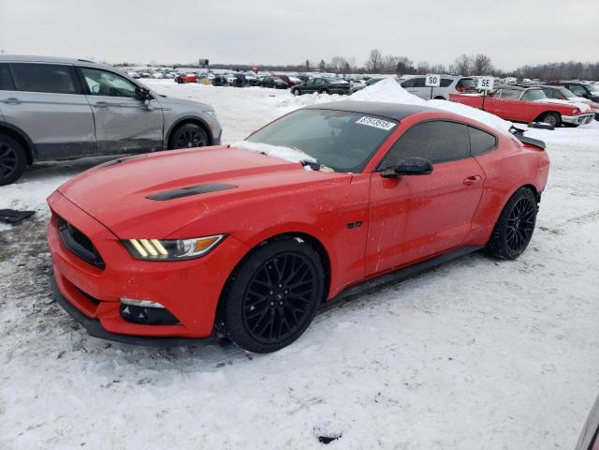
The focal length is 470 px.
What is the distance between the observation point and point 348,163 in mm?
3324

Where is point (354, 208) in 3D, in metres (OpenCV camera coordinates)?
(0.36, -0.11, 3.07)

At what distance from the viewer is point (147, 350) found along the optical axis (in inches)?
114

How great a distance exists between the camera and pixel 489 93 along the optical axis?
17.5 m

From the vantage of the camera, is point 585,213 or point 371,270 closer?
point 371,270

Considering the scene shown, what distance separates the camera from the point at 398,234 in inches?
134

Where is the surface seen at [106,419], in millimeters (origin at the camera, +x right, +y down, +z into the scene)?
(-957, 962, 2312)

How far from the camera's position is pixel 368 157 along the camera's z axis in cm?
332

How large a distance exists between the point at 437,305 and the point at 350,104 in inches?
73.8

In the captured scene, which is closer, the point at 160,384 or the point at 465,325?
the point at 160,384

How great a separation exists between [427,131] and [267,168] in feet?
4.55

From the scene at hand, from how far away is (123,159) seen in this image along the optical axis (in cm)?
374

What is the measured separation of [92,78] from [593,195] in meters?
7.69

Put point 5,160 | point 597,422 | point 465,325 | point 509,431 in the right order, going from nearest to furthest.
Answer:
point 597,422
point 509,431
point 465,325
point 5,160

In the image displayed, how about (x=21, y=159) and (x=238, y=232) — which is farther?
(x=21, y=159)

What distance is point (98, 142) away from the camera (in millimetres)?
6676

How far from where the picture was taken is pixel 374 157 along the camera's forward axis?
3.32 metres

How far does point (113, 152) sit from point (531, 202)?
18.3 feet

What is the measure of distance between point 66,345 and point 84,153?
4.41 metres

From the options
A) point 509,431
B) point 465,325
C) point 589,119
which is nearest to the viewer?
point 509,431

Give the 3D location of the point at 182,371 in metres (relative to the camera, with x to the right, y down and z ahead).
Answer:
(-0.67, 0.85, 2.70)

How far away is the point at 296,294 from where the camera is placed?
2.89m

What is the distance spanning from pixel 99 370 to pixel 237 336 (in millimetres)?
804
